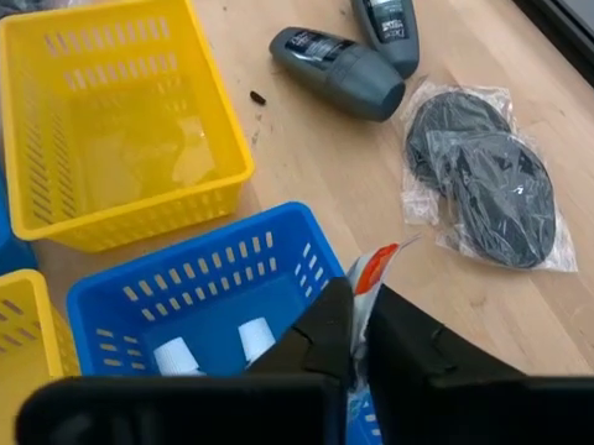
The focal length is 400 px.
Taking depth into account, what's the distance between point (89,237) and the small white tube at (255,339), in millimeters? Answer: 100mm
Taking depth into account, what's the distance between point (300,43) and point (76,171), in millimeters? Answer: 175mm
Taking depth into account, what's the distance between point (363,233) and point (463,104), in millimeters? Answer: 133mm
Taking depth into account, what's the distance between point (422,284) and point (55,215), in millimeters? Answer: 210mm
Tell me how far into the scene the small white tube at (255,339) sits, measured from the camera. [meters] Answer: 0.200m
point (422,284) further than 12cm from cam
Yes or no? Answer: yes
